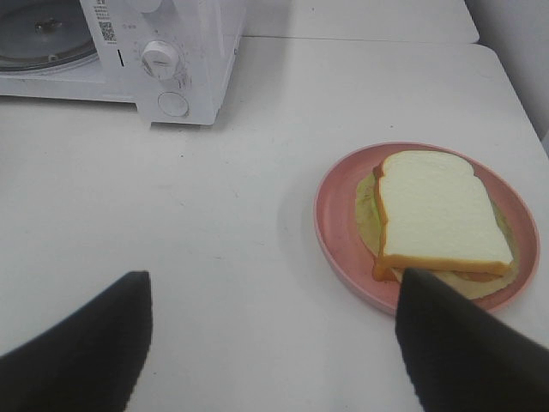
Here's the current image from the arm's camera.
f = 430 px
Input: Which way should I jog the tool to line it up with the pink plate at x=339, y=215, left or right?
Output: right
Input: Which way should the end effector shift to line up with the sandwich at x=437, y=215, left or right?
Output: right
